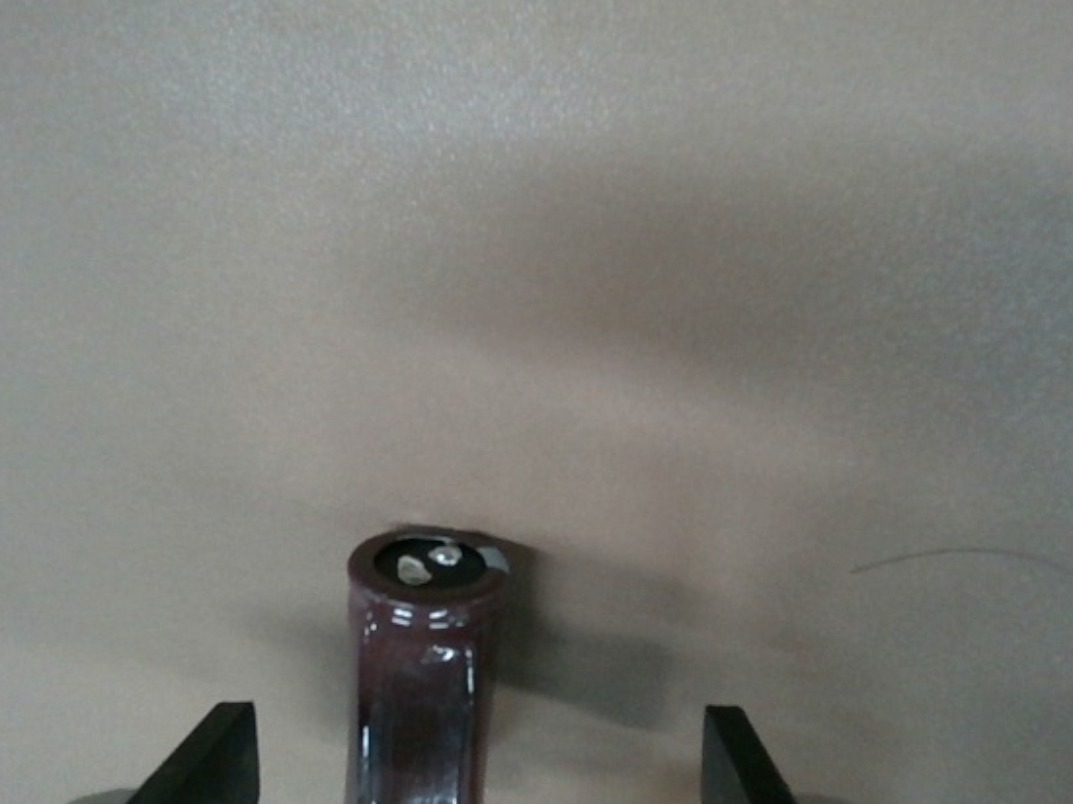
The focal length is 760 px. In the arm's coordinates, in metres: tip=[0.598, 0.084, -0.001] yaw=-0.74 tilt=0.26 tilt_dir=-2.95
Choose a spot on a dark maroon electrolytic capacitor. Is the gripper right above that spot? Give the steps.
Dark maroon electrolytic capacitor: pixel (420, 709)
Where the gripper would land: (479, 747)
Gap right in the image ≈ -0.005 m
Gap up in the image ≈ 0.024 m
Image right, in the arm's axes = (cos(yaw), sin(yaw)) = (cos(-0.74), sin(-0.74)) = (0.738, -0.674)
Image up, in the arm's axes = (-sin(yaw), cos(yaw)) = (0.674, 0.738)
Move = gap right × image right + gap up × image up = -0.005 × (0.738, -0.674) + 0.024 × (0.674, 0.738) = (0.012, 0.021) m
Target = tip + move = (0.598, 0.084) + (0.012, 0.021) = (0.610, 0.105) m
Length of the move = √(0.012² + 0.021²) = 0.024 m
Lined up (within 0.02 m)? 0.024 ≥ 0.02, so no
